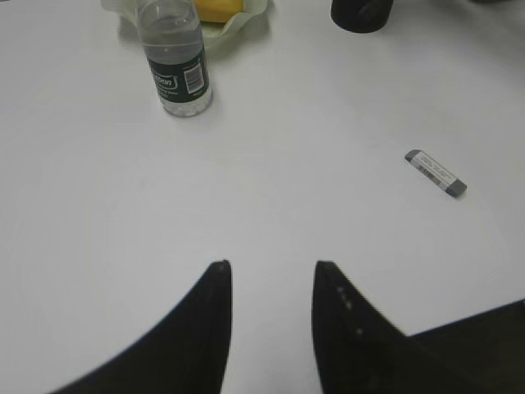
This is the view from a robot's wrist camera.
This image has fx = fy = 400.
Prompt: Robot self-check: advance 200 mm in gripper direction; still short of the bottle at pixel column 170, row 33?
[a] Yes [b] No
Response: [a]

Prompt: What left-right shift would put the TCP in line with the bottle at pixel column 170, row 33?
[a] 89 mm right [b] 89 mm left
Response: [b]

